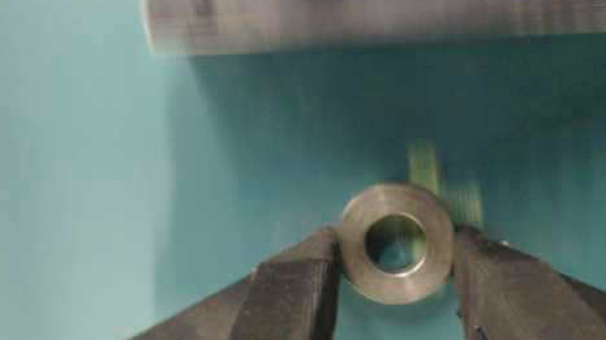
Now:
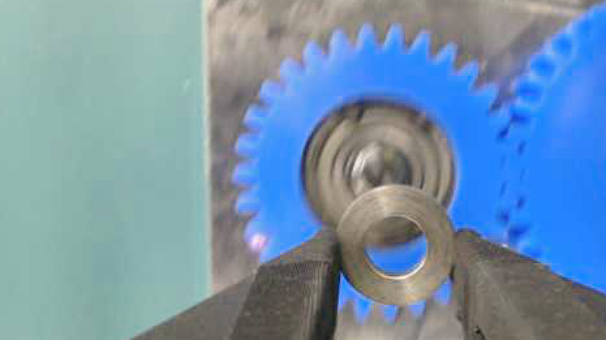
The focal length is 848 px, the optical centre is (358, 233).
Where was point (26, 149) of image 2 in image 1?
out of view
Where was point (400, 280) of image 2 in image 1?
moved
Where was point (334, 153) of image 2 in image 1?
out of view
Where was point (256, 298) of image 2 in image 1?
on the gripper
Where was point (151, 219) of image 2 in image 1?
out of view
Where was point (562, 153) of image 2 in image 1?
out of view
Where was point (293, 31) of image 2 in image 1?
out of view
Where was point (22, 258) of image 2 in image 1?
out of view
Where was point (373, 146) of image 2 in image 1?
out of view
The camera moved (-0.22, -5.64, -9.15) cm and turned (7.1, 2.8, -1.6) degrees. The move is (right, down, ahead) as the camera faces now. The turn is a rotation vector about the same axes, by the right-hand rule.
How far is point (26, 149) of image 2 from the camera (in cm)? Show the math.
Same point in image 1: out of view, so can't triangulate
Depth ≈ 24.4 cm
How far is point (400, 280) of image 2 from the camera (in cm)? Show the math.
Same point in image 1: it moved, so can't triangulate
Depth ≈ 15.9 cm
